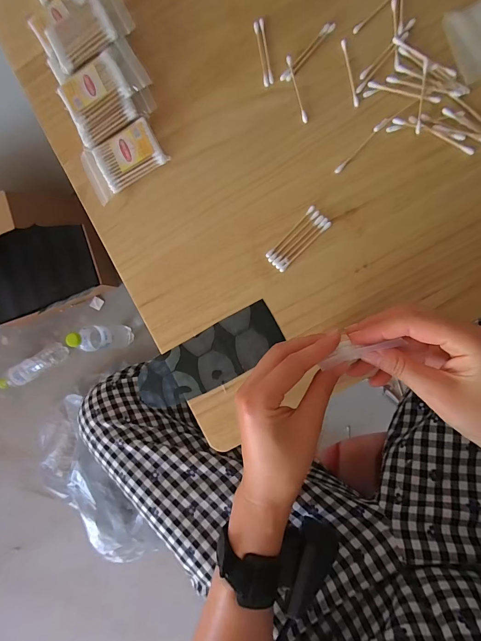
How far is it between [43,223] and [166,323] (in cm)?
49.6

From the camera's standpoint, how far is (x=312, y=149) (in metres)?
0.33

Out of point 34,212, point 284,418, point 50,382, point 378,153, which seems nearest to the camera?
point 284,418

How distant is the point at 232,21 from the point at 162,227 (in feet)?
0.78

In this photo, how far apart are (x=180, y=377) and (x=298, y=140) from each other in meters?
0.29

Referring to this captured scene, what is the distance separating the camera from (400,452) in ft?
1.12

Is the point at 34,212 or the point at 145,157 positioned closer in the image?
the point at 145,157

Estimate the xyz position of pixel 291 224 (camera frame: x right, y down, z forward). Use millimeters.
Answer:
(55, -104, 338)

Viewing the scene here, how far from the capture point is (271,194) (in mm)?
342

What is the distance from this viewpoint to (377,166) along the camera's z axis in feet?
1.06

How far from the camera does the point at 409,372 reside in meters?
0.23

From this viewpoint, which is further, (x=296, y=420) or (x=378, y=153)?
(x=378, y=153)

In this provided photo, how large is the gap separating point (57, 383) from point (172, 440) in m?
0.75

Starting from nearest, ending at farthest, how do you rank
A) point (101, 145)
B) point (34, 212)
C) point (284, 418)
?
point (284, 418) → point (101, 145) → point (34, 212)

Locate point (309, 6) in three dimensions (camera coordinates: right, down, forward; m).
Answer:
(0.072, -0.330, 0.330)

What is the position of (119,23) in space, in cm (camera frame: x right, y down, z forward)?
(-13.0, -31.9, 33.8)

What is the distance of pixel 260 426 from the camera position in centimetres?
22.4

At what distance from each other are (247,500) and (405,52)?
44.8cm

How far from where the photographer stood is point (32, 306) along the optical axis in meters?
0.90

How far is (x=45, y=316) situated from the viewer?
0.96m

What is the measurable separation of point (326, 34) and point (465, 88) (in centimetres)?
15.1

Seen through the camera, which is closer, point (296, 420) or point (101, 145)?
point (296, 420)

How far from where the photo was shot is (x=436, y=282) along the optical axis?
319 mm
